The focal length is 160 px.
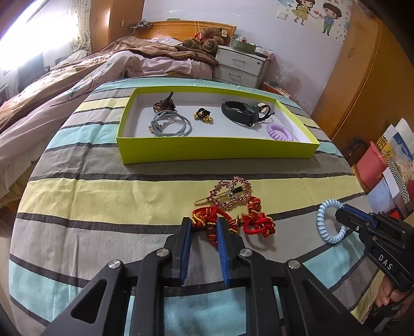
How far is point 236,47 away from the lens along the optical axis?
87.5cm

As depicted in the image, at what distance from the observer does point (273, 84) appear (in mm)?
1262

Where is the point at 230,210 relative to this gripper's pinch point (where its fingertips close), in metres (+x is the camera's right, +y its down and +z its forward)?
(0.023, -0.008, 0.013)

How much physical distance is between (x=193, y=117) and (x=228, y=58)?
3.846 ft

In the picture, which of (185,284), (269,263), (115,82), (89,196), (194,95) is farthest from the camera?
(115,82)

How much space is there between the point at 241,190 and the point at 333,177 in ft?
0.652

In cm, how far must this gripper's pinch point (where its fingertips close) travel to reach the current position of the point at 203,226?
0.6

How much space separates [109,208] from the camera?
12.0 centimetres

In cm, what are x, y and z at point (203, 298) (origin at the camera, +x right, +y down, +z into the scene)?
(-0.1, 8.6, 9.3)

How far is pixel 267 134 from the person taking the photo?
0.773ft

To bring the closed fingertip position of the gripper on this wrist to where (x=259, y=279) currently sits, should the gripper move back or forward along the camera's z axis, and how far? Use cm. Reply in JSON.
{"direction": "back", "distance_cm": 7.3}

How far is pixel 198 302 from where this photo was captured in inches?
3.56

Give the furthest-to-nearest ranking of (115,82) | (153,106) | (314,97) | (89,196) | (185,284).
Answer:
(314,97)
(115,82)
(153,106)
(89,196)
(185,284)

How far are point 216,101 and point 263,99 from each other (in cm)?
10.2

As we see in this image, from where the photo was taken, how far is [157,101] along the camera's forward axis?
24.0 centimetres

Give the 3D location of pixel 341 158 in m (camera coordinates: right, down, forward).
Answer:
(0.311, -0.050, 0.261)

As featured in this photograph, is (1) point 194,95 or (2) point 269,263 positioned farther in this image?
(1) point 194,95

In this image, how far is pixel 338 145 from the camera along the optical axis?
28.77 inches

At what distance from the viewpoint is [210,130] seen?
8.31 inches

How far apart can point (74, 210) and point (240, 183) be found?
165 mm

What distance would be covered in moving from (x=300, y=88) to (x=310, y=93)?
0.388 feet

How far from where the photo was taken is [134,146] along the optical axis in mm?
137

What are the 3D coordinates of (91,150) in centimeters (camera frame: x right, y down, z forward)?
(-13.5, -3.6, 15.2)

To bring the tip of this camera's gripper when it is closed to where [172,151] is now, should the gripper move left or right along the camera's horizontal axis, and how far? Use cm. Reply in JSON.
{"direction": "left", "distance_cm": 3.3}

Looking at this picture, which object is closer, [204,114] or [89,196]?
[89,196]

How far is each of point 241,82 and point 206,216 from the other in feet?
4.294

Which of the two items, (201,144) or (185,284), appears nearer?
(185,284)
